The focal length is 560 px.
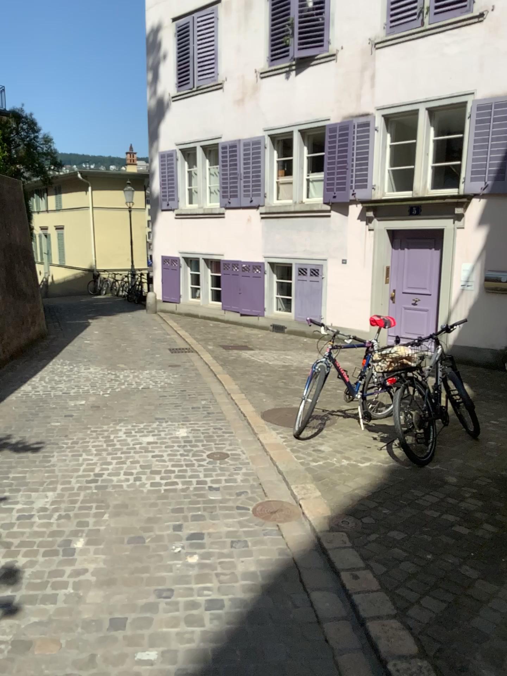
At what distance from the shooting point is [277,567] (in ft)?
9.12

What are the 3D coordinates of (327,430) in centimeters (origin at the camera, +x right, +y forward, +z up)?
(65, 496, -84)

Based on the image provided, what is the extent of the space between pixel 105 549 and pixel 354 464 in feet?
6.44

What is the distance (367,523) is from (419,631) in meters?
0.95

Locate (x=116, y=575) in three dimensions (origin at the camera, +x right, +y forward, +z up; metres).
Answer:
(-0.66, 2.66, -1.14)

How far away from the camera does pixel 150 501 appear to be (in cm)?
348

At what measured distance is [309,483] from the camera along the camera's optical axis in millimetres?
3801

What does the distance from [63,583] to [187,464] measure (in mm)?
1599

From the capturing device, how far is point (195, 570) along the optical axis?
107 inches

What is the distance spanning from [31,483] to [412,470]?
266 cm

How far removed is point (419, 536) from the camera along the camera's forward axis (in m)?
3.07

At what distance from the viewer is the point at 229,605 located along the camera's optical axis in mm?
2471

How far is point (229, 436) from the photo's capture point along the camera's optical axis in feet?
15.7

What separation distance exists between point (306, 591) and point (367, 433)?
2466 millimetres

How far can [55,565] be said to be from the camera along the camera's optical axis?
2734 mm

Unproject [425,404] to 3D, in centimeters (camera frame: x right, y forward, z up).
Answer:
(136, 447, -54)

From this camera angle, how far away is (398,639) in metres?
2.22
